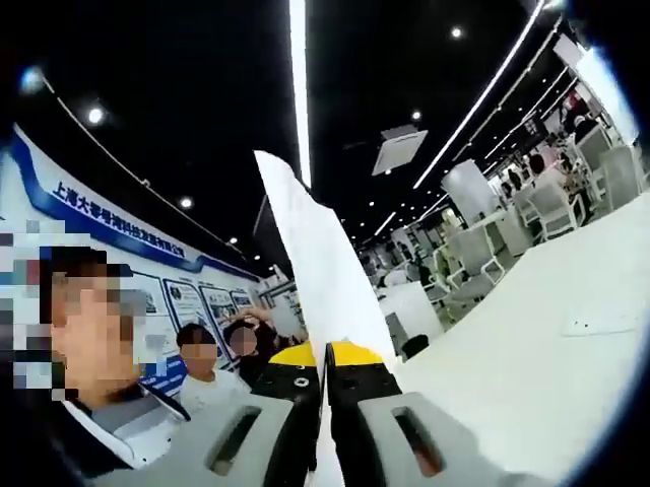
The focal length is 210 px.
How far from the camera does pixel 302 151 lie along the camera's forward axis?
2203 millimetres

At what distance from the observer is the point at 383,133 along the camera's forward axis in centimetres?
283.6

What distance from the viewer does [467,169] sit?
5.162m

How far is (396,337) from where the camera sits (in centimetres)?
198.9

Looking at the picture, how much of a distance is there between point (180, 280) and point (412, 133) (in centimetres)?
384.3

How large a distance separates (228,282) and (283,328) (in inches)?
69.03

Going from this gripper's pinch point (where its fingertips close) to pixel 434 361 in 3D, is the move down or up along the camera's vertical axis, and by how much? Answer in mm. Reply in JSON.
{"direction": "down", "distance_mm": 267}

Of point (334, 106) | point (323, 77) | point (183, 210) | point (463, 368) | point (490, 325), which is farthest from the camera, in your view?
point (183, 210)

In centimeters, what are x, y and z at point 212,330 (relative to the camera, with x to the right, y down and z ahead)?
(-145.4, 108.0, 234.7)

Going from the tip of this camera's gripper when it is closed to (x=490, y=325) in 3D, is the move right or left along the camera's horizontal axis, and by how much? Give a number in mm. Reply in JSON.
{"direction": "right", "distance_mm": 462}

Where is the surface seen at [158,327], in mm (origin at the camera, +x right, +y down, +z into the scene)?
(-1519, 736, 1416)

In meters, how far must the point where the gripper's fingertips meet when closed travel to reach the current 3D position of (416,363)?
0.562

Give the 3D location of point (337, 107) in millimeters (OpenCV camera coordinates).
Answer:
(152, -1727, 2239)

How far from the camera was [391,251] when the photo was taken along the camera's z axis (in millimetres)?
5226

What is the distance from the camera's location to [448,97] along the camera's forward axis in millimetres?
2515

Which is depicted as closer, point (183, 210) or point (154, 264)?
point (154, 264)

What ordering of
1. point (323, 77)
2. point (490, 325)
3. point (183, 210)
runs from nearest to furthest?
point (490, 325)
point (323, 77)
point (183, 210)

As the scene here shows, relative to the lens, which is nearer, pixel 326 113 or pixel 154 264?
pixel 154 264

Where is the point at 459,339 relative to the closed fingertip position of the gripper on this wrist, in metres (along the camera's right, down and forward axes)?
(0.389, 0.222, 0.378)

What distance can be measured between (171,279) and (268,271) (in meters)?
3.907

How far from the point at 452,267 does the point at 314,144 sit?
8.045ft

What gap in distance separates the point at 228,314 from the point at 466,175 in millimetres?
6981

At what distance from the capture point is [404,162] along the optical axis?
3544 millimetres

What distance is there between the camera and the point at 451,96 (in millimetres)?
2494

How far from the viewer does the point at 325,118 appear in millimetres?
2365

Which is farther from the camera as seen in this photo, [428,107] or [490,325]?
[428,107]

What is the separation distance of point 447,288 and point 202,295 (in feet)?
10.323
